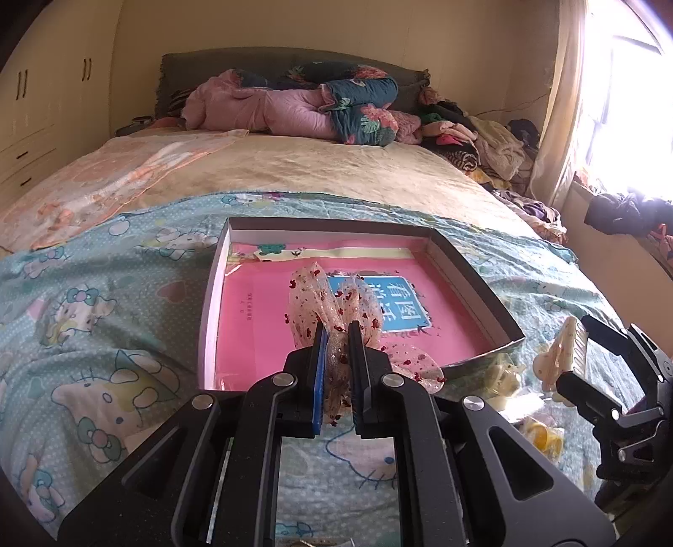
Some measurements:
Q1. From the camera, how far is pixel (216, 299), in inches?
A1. 8.7

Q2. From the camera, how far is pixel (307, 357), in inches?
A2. 3.7

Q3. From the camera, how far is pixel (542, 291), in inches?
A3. 13.8

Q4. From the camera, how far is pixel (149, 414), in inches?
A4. 5.2

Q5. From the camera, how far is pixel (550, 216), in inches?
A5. 46.0

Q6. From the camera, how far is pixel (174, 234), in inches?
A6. 12.3

